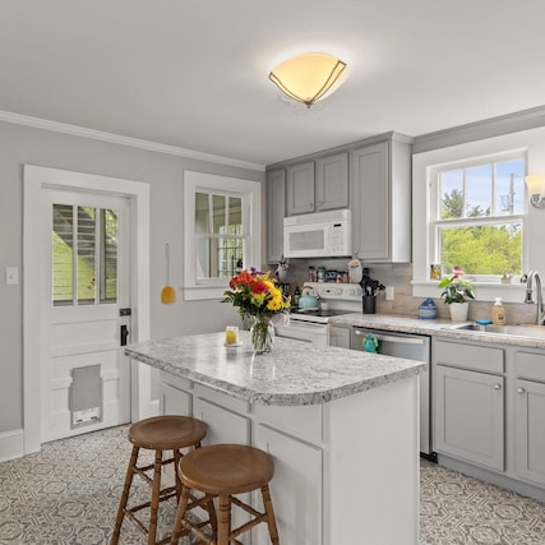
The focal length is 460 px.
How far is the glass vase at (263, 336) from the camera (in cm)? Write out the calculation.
Endpoints: (260, 317), (260, 353)
Actual size ~ 17.6 cm
Size in pixels = 353 - 317 = 36 px
Depth = focal length * actual size / size in pixels = 460 * 17.6 / 36 = 224.9 cm
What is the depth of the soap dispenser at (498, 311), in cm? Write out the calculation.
Endpoints: (498, 297), (498, 325)
Actual size ~ 20.3 cm
Size in pixels = 325 - 297 = 28 px
Depth = focal length * actual size / size in pixels = 460 * 20.3 / 28 = 333.5 cm
